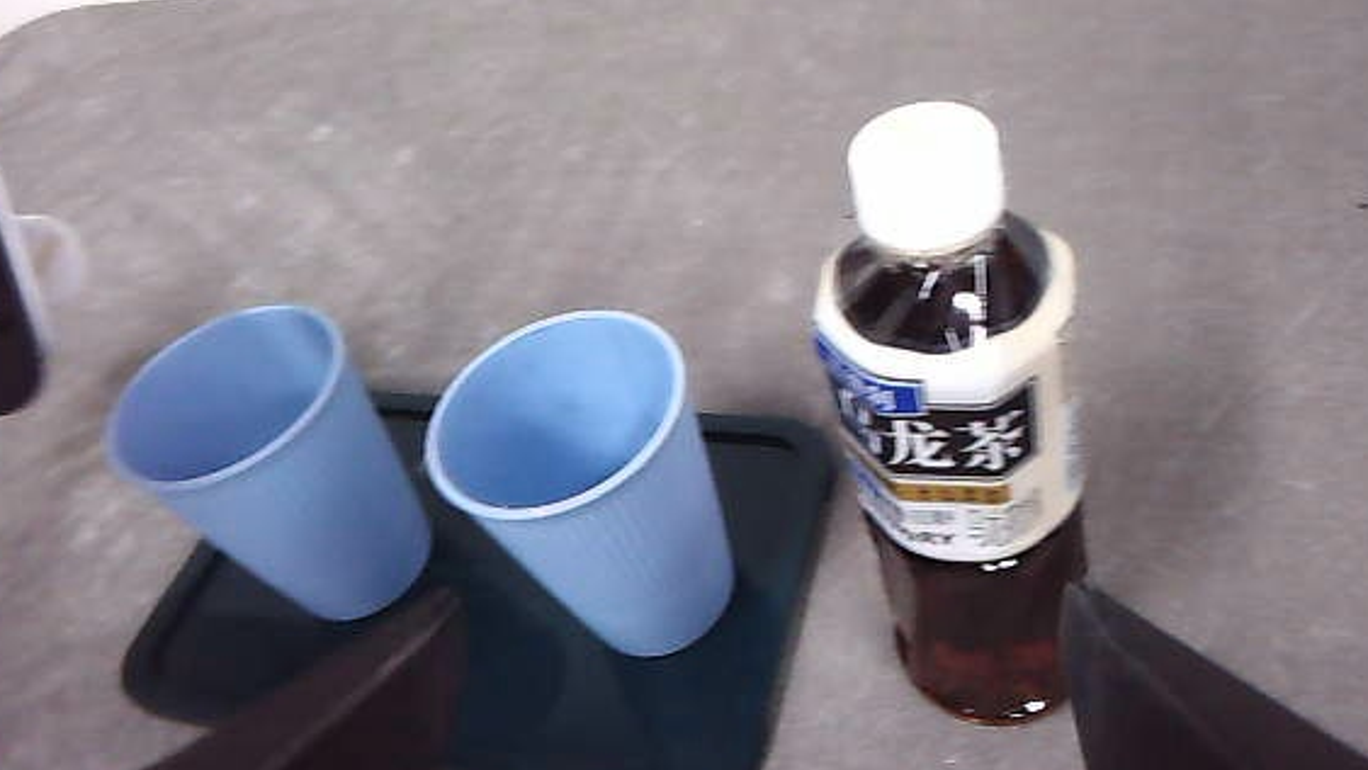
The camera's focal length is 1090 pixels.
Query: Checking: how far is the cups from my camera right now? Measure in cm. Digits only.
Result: 35.5
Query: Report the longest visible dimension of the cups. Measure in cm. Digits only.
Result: 12.2
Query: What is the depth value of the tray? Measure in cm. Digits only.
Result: 36.3
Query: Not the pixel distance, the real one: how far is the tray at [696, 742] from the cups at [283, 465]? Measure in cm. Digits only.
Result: 16.2
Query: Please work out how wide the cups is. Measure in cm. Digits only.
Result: 7.5
